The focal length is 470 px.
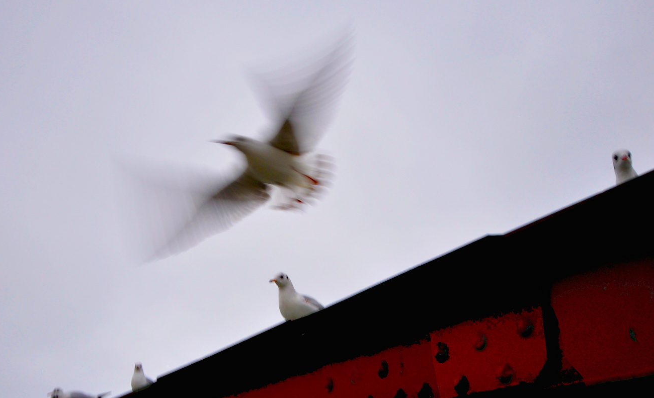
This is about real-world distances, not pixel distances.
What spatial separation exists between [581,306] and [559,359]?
16 cm

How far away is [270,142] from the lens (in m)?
4.52

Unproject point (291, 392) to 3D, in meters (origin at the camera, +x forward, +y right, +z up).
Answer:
(2.22, -0.17, -0.93)

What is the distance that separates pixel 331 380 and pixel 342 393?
0.29 ft

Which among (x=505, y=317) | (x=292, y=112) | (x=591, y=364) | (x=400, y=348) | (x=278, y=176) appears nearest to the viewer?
(x=591, y=364)

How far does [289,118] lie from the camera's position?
420cm

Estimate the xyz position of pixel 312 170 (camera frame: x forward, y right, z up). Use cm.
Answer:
(495, -16, 29)

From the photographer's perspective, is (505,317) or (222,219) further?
(222,219)

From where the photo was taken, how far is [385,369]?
6.12 feet

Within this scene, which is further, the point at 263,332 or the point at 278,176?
the point at 278,176

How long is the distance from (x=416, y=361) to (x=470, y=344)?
0.25 metres

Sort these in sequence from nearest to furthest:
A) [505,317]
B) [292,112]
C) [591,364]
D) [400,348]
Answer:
[591,364]
[505,317]
[400,348]
[292,112]

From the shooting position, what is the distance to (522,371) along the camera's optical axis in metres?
1.44

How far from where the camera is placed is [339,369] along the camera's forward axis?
81.4 inches

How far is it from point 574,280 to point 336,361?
1057mm

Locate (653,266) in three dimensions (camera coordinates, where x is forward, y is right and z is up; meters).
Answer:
(1.31, 0.84, -0.18)

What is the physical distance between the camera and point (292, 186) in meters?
5.04

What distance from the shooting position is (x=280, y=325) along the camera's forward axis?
2.07 m

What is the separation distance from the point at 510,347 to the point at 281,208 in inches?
143

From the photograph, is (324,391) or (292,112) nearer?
(324,391)

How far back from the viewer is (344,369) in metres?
2.04

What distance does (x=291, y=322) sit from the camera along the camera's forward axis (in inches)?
80.2

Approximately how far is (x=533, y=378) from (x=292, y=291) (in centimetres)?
236
